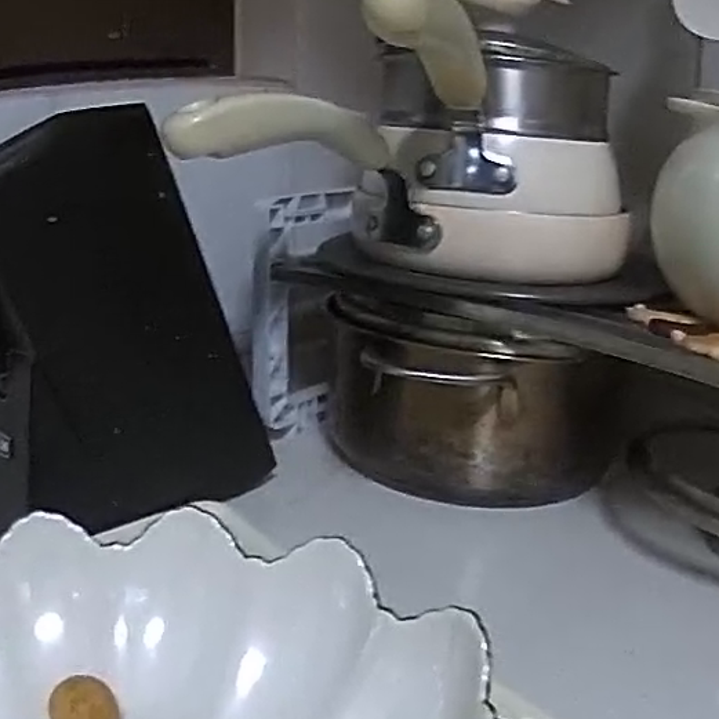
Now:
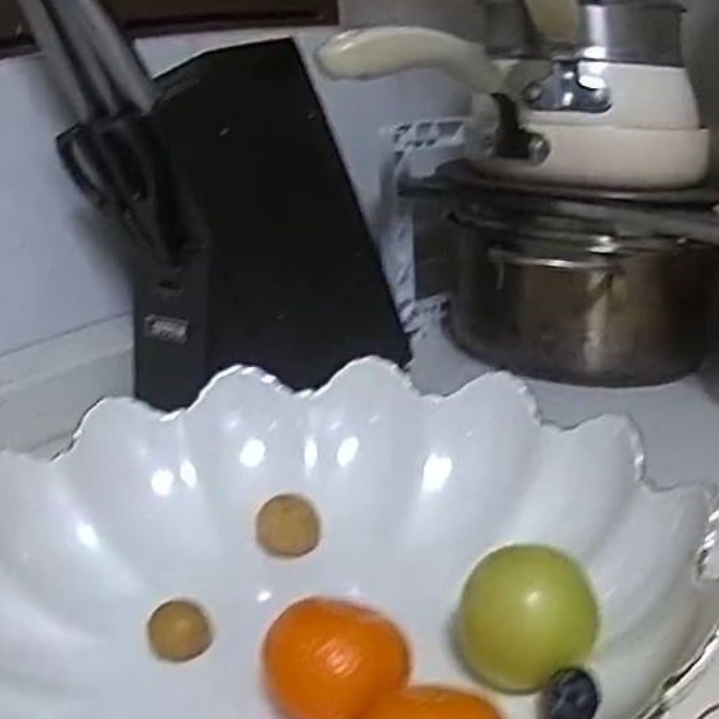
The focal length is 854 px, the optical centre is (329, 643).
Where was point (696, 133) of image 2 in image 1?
[615, 218]
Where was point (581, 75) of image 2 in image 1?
[486, 149]
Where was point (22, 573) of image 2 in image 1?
out of view
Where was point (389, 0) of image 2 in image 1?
[289, 50]
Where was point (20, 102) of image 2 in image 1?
out of view
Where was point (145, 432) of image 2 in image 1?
out of view
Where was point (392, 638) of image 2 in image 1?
out of view
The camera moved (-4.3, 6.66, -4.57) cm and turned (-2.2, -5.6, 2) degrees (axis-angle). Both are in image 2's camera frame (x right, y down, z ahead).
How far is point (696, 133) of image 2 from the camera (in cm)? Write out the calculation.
Match in image 1: (615, 218)
Lens distortion: too large to triangulate
Depth ≈ 44.6 cm
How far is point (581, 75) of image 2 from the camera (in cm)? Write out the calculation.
Match in image 1: (486, 149)
Lens distortion: too large to triangulate
Depth ≈ 42.4 cm
